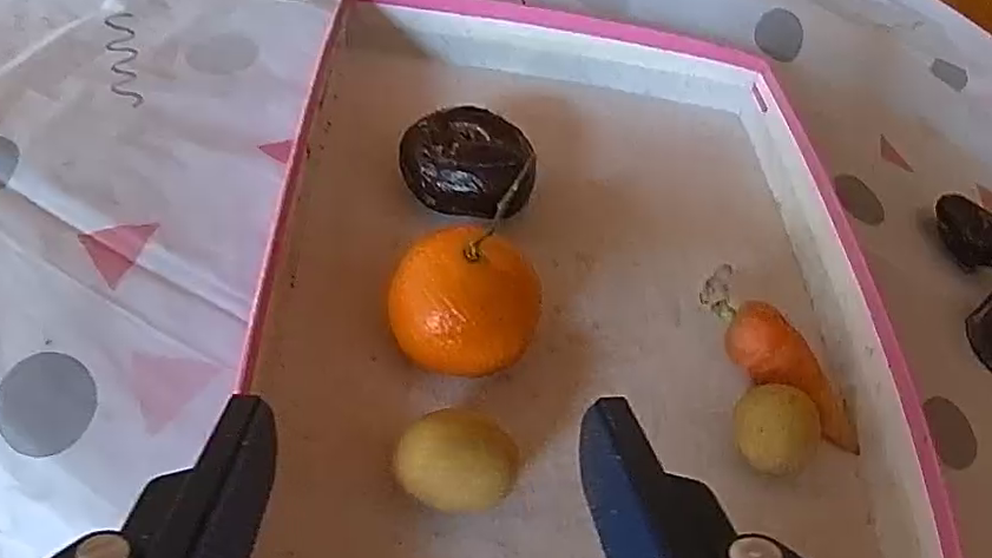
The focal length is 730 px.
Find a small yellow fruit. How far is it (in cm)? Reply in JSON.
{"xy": [776, 428], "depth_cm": 17.7}
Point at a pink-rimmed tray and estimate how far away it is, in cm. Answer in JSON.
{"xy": [806, 155], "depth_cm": 25.5}
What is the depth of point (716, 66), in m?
0.294
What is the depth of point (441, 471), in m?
0.155
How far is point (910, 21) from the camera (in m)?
0.435
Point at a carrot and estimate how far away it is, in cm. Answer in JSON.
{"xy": [782, 352], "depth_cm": 19.9}
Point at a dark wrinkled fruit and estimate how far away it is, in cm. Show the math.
Position in the image: (467, 161)
Edge pixels: (398, 151), (536, 173)
Size in pixels = √((536 − 398)² + (173 − 151)²) = 140 px
True size ≈ 4.5 cm
Depth = focal length × true size ÷ size in pixels = 730 × 4.5 ÷ 140 = 23.5 cm
